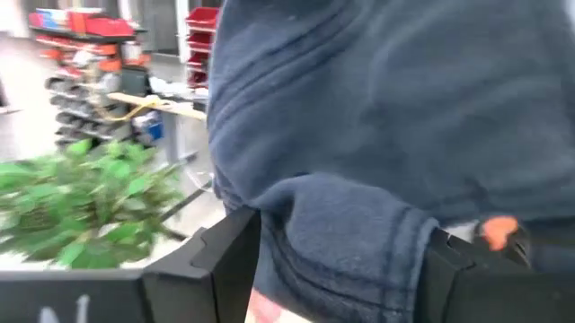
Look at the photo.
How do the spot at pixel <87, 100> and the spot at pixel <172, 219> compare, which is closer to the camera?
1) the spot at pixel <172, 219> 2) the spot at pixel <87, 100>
1
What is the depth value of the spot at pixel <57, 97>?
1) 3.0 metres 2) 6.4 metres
1
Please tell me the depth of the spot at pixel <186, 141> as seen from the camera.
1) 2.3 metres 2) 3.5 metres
2
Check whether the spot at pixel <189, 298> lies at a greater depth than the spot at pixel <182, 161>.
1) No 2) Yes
1
